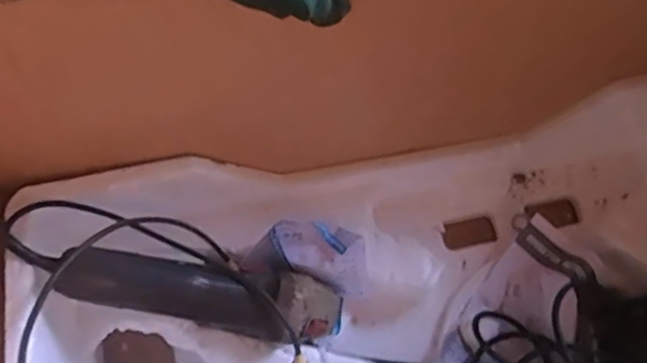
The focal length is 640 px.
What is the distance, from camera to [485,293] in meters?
0.711

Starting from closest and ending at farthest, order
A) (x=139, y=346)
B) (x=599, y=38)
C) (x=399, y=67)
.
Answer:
(x=599, y=38)
(x=399, y=67)
(x=139, y=346)

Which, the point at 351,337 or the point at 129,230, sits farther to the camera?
the point at 351,337

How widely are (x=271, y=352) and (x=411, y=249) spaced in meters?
0.183

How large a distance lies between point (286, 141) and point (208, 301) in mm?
175

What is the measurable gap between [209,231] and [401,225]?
219 millimetres

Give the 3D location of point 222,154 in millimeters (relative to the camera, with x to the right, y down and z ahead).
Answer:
(-96, -26, 635)

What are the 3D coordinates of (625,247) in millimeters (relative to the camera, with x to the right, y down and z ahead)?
(333, 73, 685)

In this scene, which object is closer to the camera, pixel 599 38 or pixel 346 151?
pixel 599 38

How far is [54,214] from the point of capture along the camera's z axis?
0.602 meters

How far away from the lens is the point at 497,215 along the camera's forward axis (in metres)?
0.773

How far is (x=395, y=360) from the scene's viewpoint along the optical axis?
69.0 centimetres

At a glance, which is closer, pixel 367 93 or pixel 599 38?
pixel 599 38

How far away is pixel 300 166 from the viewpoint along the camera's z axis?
2.232 ft

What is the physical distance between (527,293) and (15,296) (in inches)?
20.14

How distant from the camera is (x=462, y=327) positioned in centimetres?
68.9

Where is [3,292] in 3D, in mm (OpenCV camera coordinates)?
(-274, 97, 578)

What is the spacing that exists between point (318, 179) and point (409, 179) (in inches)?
4.04

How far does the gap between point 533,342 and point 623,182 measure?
0.235 m

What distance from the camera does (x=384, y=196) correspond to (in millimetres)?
718

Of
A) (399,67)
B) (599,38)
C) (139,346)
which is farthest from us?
(139,346)

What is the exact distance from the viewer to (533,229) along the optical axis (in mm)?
720

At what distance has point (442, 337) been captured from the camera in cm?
69.4
